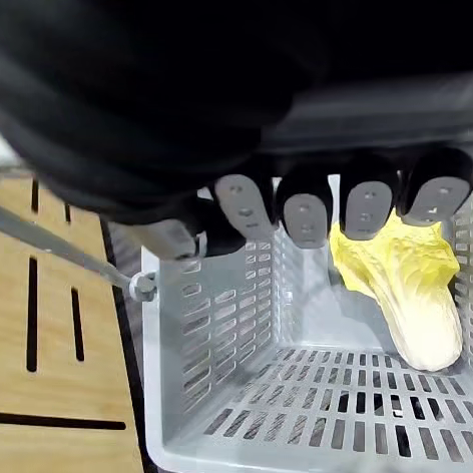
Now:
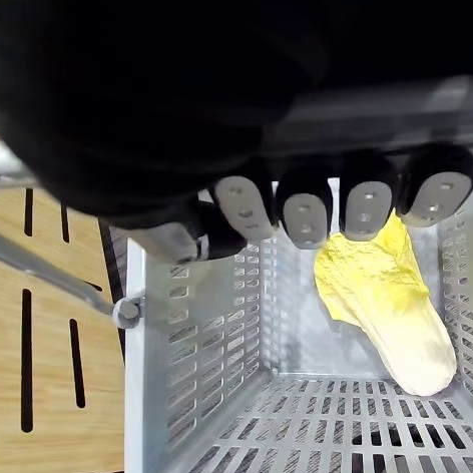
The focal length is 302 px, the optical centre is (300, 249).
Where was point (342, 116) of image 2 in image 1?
on the gripper
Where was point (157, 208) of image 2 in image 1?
on the gripper
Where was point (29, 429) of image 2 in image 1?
[34, 370]
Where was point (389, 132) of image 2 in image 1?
on the gripper
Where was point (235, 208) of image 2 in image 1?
on the gripper
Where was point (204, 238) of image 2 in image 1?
on the gripper
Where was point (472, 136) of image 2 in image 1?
on the gripper
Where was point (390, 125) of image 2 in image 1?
on the gripper
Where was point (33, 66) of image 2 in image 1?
on the gripper
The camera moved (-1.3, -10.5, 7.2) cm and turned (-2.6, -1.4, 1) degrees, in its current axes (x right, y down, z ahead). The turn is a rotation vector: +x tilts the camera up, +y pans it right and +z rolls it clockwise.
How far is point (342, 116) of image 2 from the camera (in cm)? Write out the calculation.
Same point in image 1: it moves with the camera, so can't triangulate
Depth ≈ 6.3 cm
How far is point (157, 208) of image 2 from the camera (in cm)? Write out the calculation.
Same point in image 1: it moves with the camera, so can't triangulate
Depth ≈ 7.2 cm
